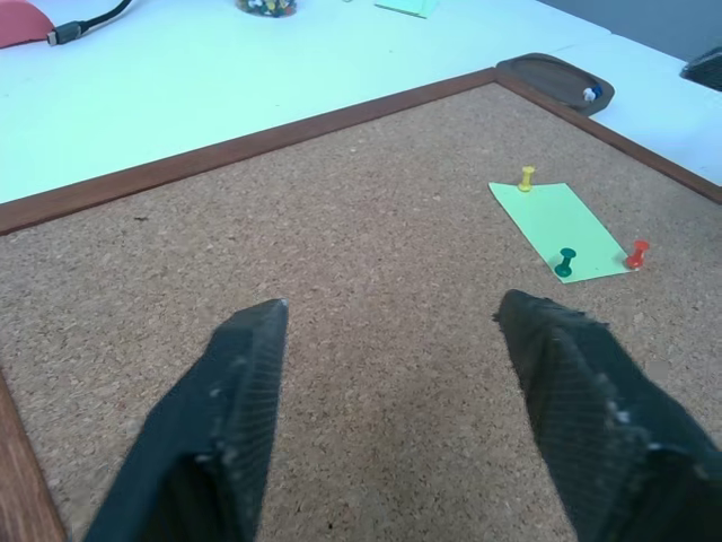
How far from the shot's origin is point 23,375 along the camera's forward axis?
142 millimetres

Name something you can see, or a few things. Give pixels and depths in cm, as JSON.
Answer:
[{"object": "yellow pushpin", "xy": [526, 177], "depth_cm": 25.0}, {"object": "red pushpin", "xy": [637, 254], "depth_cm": 21.5}, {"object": "green pushpin", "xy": [564, 262], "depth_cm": 20.7}]

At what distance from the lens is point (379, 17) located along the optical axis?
1.540 ft

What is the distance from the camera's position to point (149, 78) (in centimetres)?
31.3

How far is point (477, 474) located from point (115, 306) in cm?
14.0

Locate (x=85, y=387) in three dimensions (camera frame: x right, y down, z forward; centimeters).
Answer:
(-8.9, 3.7, 14.2)

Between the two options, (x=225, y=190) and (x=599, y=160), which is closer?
(x=225, y=190)

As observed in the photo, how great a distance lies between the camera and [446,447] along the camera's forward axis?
14.5 centimetres

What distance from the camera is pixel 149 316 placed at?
0.163 metres

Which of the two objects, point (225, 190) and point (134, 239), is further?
point (225, 190)

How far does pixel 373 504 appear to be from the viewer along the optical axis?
0.130 metres

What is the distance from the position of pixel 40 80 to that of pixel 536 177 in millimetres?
328

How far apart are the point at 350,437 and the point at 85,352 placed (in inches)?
3.70

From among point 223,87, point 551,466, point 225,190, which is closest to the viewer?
point 551,466

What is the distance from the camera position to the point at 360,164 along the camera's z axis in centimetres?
24.9

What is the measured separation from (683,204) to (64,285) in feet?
1.084

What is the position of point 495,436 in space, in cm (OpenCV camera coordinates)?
(4.6, 5.5, 15.0)

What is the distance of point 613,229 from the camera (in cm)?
24.2
